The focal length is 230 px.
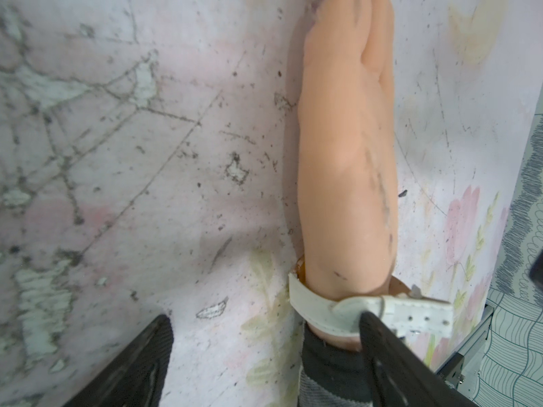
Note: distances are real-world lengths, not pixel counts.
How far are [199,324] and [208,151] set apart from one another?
0.073m

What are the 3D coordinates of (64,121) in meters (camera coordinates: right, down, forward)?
(-0.061, -0.022, 0.065)

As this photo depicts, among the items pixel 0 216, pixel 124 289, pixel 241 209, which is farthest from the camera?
pixel 241 209

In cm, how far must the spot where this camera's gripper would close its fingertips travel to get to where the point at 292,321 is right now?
5.1

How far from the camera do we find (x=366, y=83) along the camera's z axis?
0.094 meters

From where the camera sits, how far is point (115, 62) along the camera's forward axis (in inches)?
2.70

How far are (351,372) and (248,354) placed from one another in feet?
0.173

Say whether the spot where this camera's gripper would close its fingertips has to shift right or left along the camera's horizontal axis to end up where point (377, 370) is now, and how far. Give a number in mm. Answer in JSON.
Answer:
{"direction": "right", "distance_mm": 41}

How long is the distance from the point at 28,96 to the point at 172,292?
0.246 ft

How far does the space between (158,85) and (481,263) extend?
504 millimetres

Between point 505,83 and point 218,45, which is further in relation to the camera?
point 505,83

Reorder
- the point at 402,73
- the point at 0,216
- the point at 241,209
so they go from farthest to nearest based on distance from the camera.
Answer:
the point at 402,73 → the point at 241,209 → the point at 0,216

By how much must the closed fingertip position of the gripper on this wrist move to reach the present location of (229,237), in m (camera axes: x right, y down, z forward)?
(-0.017, -0.034, 0.008)

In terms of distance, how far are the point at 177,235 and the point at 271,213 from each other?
1.80 inches

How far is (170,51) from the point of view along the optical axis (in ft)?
0.251

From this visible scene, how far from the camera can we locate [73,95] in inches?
2.54

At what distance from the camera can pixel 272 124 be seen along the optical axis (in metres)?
0.106

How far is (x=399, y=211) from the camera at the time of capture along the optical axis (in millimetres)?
190

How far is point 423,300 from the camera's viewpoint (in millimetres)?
92

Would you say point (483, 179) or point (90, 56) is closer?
point (90, 56)

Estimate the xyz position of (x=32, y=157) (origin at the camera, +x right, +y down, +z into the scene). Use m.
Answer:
(-0.068, -0.012, 0.062)

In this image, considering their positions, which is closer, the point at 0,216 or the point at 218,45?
the point at 0,216

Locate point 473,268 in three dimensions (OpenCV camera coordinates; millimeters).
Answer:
(309, 93, 360)

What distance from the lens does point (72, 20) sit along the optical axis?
61 millimetres

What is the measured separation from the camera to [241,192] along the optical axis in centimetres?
10.3

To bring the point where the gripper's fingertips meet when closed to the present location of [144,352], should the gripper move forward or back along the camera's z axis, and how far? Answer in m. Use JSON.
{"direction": "back", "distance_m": 0.022}

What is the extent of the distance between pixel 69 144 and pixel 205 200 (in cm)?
4.6
